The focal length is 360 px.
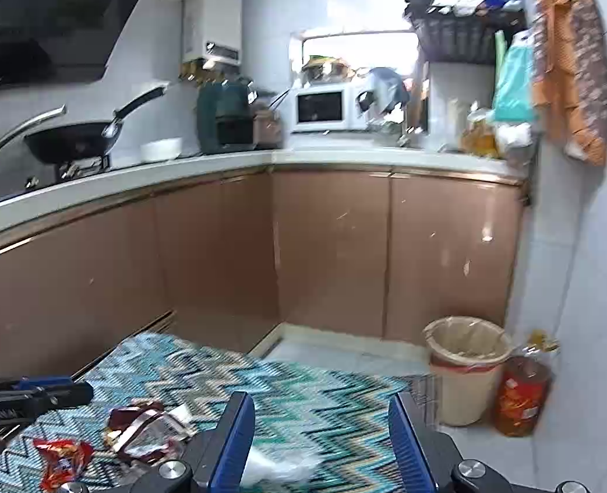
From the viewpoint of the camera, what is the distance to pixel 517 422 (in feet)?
2.85

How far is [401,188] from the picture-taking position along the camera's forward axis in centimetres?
118.3

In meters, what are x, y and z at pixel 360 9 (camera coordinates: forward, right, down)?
(1.602, 0.274, -1.299)

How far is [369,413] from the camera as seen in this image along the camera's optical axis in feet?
1.47

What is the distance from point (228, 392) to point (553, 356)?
2.985ft

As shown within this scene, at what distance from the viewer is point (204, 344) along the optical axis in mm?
1053

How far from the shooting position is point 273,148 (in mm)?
1757

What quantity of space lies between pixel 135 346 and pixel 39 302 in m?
0.22

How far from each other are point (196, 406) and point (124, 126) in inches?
50.73

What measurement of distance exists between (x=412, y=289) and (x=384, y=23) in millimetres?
1392

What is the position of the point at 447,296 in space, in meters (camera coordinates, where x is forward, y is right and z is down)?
(1.208, 0.517, 0.170)

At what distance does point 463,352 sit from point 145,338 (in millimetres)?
964

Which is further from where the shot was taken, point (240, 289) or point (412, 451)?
point (240, 289)

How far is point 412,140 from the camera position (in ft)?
5.19

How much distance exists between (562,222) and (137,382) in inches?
43.41

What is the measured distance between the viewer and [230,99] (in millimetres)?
1370

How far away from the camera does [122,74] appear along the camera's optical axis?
125.5 centimetres

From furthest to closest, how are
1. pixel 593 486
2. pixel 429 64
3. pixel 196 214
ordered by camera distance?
pixel 429 64 > pixel 196 214 > pixel 593 486

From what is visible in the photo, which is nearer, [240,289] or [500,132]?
[500,132]

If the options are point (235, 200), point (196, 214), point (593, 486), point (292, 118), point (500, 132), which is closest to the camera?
point (593, 486)

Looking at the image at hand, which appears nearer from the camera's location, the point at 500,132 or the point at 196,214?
the point at 500,132

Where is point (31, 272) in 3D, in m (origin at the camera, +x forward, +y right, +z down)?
(0.530, -0.511, 0.021)

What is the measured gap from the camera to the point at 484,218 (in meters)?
1.09
